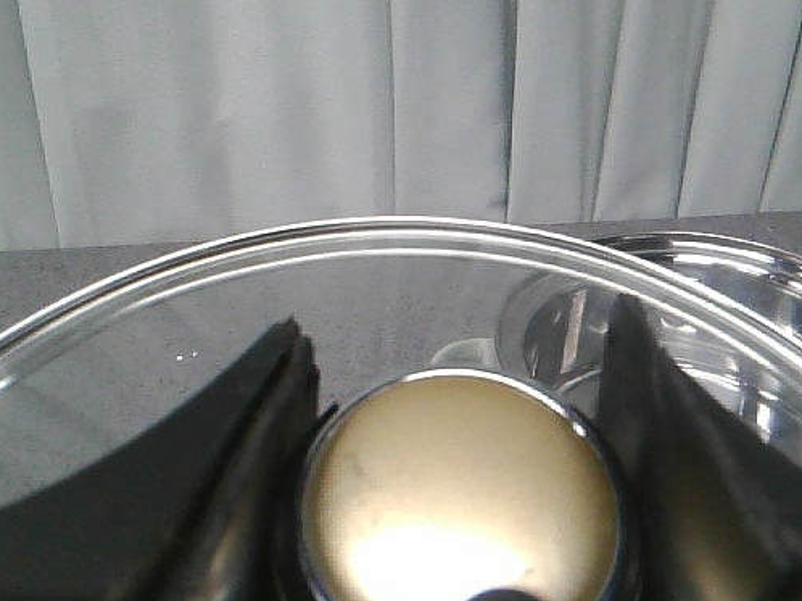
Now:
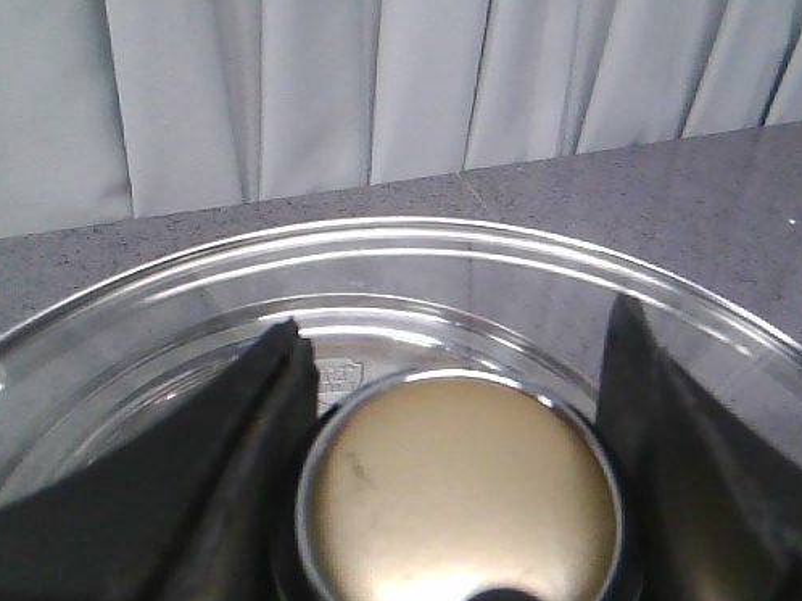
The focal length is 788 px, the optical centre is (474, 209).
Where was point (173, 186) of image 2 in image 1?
[535, 201]
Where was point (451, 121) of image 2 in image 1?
[750, 170]
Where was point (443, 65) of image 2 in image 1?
[747, 122]
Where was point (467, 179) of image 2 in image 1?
[762, 219]
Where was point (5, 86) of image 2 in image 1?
[447, 120]
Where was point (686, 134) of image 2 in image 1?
out of view
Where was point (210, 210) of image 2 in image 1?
[557, 223]
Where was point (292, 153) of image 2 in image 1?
[620, 185]
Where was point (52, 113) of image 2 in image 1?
[470, 141]
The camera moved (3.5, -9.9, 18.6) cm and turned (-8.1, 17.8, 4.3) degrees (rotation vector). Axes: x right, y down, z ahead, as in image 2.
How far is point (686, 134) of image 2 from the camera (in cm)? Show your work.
In image 1: out of view, so can't triangulate
Depth by eye ≈ 84.9 cm
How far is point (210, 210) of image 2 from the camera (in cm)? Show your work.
In image 1: (557, 223)
Lens distortion: small
Without the rotation = (557, 223) rotated by (8.1, -17.8, -4.3) degrees = (306, 113)
Shift in y = 113 - 210 = -97 px
Pixels from centre = 113 - 209 = -96 px
Depth = (focal length × move down - pixels from centre × move ahead) / shift = (788 × (-9.9) - (-96) × 18.6) / (-97) = (-7801.2 - (-1785.6)) / (-97) = -6015.6 / (-97) = 62.0 cm
